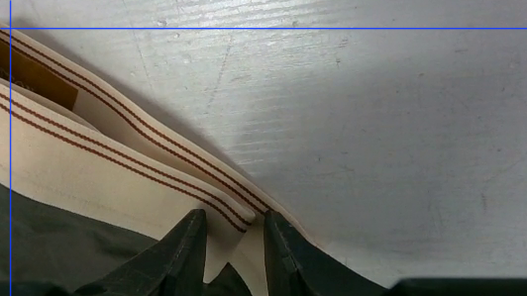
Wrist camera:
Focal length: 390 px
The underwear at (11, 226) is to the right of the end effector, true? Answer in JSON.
{"estimate": false}
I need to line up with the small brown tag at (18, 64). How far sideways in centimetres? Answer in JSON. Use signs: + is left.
{"left_cm": 8}
